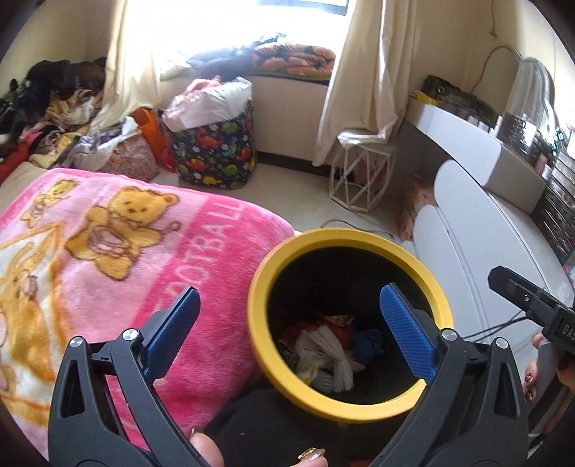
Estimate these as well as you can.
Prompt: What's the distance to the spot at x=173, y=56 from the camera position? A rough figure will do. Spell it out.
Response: one hundred twenty-seven centimetres

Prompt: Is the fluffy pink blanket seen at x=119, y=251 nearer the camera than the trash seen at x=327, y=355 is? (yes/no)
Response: yes

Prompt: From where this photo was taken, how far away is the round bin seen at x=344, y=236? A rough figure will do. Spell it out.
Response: thirty-three centimetres

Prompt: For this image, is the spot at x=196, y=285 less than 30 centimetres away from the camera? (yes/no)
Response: yes

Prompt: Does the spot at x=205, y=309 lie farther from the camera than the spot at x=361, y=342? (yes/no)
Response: no

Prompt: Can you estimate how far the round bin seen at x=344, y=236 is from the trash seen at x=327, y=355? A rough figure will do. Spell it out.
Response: twenty-two centimetres

